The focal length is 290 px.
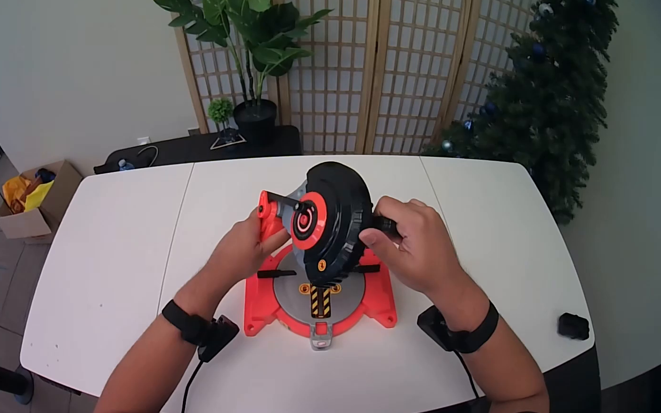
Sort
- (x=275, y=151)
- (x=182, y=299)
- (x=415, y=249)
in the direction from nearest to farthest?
1. (x=415, y=249)
2. (x=182, y=299)
3. (x=275, y=151)

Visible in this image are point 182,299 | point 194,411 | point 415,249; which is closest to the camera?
point 415,249

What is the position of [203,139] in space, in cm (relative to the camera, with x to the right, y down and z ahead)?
(-59.3, -33.0, 126.8)

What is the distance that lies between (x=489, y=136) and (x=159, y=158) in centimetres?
138.9

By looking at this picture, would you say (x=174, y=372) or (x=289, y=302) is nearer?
(x=174, y=372)

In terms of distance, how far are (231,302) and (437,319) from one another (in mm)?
359

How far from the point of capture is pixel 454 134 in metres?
1.32

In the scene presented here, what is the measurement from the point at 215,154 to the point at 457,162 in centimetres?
91.9

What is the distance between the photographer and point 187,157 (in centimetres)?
114.3

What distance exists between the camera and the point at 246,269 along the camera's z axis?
0.35 metres

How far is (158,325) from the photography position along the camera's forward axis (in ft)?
0.92

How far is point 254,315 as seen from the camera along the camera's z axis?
42.8 centimetres

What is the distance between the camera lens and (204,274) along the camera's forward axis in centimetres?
33.2

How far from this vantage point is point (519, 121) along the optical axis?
80.0cm

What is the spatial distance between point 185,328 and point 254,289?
170mm

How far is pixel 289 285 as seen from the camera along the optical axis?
18.17 inches

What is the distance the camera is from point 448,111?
53.06 inches

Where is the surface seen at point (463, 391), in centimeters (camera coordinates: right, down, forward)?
(25.9, 32.5, 41.0)

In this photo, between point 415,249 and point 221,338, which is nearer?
point 415,249

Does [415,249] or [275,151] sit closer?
[415,249]

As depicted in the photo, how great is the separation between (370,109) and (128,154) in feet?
3.94

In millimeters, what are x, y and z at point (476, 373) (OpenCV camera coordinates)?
(196, 204, 292)

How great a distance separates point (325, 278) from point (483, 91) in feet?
4.57
